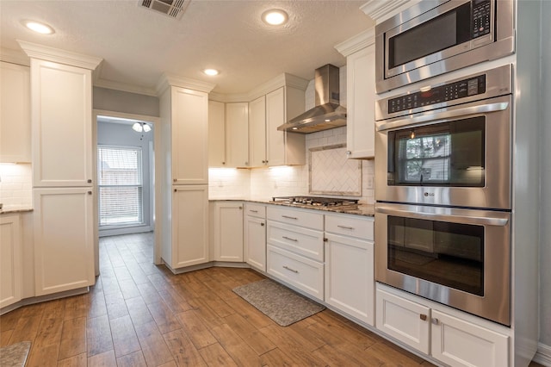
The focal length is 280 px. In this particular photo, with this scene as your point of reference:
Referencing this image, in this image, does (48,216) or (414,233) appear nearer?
(414,233)

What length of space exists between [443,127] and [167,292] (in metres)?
2.95

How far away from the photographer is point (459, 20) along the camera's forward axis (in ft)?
5.22

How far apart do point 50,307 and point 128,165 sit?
4311 mm

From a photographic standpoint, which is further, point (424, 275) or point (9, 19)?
point (9, 19)

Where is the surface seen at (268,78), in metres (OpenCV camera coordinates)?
(-0.09, -1.35, 3.61)

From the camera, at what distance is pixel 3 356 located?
1.90 metres

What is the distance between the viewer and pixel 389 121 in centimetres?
194

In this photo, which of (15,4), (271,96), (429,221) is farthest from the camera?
(271,96)

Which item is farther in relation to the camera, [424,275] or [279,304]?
[279,304]

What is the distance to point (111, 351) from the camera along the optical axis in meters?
1.96

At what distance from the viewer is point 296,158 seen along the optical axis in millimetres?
3615

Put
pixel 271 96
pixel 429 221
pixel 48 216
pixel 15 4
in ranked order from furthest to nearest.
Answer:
pixel 271 96
pixel 48 216
pixel 15 4
pixel 429 221

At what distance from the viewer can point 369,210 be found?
230cm

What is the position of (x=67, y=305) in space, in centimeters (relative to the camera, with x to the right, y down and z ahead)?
(-201, 118, 270)

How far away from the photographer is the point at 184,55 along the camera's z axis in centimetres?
290

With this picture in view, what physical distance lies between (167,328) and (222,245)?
160cm

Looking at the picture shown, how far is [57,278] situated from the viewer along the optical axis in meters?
2.82

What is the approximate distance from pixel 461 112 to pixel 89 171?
334cm

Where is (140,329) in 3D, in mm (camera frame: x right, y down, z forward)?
(-1089, 1179, 2252)

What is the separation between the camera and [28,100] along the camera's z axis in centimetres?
285

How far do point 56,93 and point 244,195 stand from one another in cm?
264

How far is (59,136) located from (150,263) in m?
2.07
